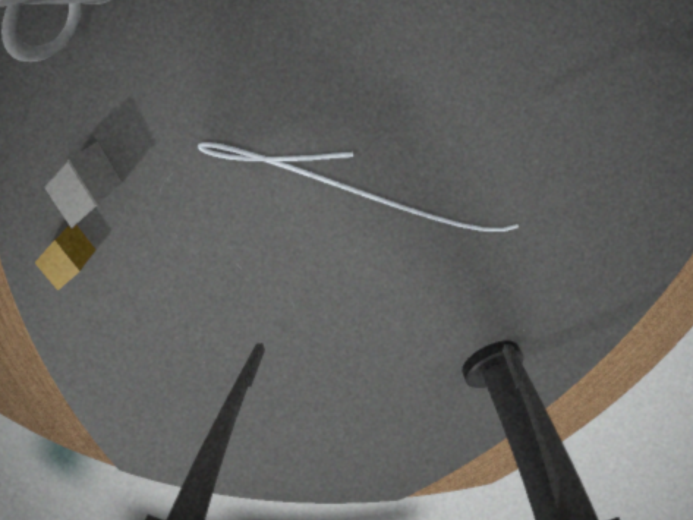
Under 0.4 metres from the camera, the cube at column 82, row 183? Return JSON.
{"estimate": true}

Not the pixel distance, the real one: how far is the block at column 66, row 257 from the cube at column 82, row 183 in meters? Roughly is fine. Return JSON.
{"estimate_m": 0.09}

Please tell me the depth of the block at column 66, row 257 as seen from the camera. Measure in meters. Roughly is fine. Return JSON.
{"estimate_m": 0.22}

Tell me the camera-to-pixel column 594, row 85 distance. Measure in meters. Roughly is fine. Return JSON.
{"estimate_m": 0.19}

